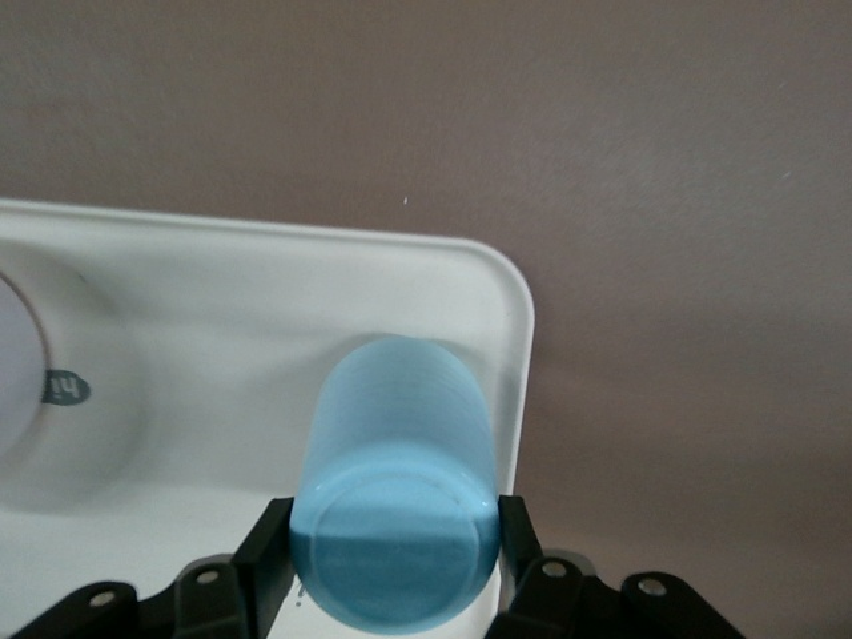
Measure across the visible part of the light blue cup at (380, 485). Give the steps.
Real span: about 5.1 cm
Edges: (300, 485), (495, 485)
Apparent span = 495 - 300 = 195 px
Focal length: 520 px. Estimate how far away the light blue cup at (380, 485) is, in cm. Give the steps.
Depth = focal length * real span / apparent span = 520 * 5.1 / 195 = 13.6 cm
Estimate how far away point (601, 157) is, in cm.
21.3
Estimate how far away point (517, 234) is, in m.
0.22
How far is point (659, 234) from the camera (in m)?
0.22
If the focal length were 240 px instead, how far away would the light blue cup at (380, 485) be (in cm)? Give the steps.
Depth = focal length * real span / apparent span = 240 * 5.1 / 195 = 6.3 cm
